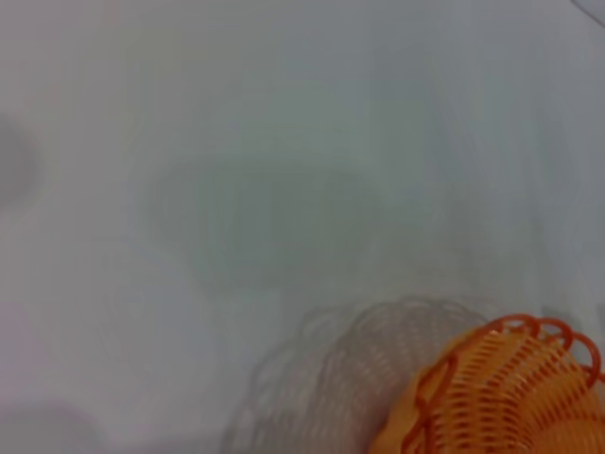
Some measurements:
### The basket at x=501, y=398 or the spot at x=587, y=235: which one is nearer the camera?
The basket at x=501, y=398.

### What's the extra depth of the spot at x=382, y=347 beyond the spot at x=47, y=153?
8.2 centimetres.

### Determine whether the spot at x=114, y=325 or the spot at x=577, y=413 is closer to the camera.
The spot at x=114, y=325.

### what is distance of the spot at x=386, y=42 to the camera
30.9 centimetres.

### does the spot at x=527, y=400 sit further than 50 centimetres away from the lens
No.

